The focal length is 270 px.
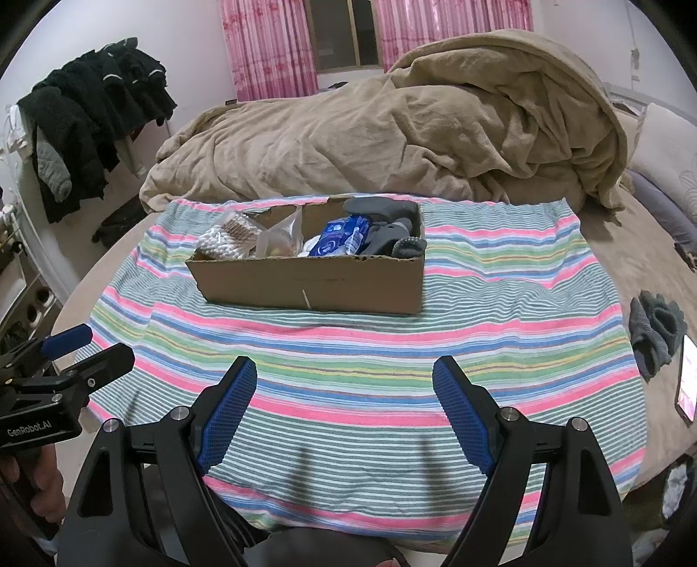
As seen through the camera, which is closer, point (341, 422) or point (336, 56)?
point (341, 422)

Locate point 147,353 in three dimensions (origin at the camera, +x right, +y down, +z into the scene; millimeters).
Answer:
(-232, 79, 246)

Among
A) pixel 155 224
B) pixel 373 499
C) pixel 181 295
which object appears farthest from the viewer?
pixel 155 224

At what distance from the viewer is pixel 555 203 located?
328 millimetres

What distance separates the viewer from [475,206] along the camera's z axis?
37.2cm

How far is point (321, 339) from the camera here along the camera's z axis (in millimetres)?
248

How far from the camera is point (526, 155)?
33.4 cm

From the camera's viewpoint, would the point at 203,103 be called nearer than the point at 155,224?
No

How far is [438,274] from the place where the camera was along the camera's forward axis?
0.294 meters

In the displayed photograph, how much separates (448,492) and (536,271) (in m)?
0.300

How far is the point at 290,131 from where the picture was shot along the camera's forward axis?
1.679ft

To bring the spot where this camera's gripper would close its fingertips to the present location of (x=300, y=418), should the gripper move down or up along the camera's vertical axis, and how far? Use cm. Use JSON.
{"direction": "down", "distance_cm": 6.9}

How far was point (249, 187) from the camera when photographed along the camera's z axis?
0.507 m

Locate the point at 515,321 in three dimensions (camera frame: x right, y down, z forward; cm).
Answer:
(16.7, 3.4, 22.4)

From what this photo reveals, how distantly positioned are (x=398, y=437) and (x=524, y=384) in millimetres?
128

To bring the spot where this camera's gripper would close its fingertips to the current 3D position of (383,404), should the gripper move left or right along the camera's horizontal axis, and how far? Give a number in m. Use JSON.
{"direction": "right", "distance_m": 0.029}

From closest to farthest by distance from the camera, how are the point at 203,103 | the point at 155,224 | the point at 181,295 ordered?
the point at 181,295
the point at 155,224
the point at 203,103

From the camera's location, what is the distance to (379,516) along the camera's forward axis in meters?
0.144

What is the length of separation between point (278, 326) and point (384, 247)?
0.130 m

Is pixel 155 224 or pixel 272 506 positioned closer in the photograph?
pixel 272 506

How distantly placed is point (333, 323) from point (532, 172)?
438 mm

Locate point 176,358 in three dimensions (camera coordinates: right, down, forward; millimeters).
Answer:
(-182, 78, 243)

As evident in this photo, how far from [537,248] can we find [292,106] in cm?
71.1

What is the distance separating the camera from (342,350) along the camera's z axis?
238 millimetres

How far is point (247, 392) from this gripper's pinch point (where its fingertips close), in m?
0.051

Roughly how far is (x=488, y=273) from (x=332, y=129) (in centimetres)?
35.7

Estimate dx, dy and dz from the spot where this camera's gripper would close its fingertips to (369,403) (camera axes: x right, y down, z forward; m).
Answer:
(0.018, 0.056, 0.069)
